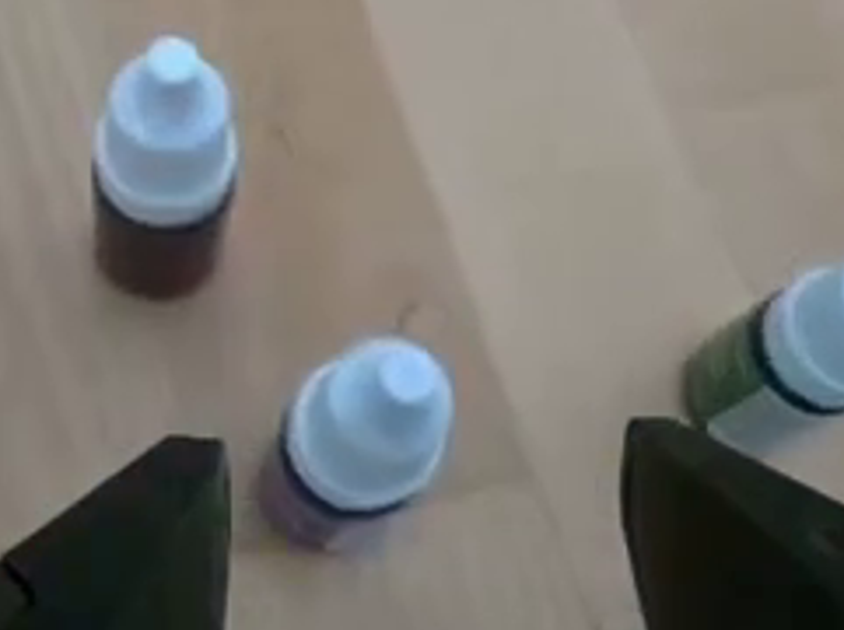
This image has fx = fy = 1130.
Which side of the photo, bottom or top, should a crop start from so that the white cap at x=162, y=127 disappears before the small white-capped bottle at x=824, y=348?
Top
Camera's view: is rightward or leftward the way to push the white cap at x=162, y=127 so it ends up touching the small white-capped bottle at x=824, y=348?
Rightward
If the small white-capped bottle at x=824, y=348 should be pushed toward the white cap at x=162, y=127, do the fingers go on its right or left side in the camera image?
Right
